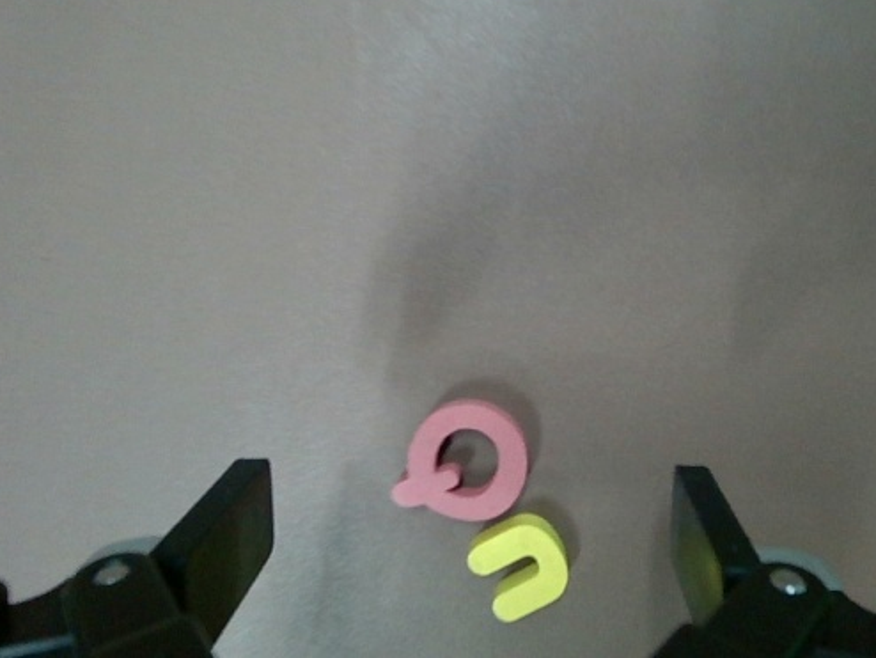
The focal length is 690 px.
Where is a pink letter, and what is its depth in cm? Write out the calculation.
Location: (430, 485)
Opposite edges: (410, 446), (526, 473)
Apparent size = √((526 − 410)² + (473 − 446)²) = 119 px
True size ≈ 3.2 cm
Depth = focal length × true size / apparent size = 690 × 3.2 / 119 = 18.6 cm
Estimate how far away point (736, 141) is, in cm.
18.6
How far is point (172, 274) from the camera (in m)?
0.195
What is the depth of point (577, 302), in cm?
18.9
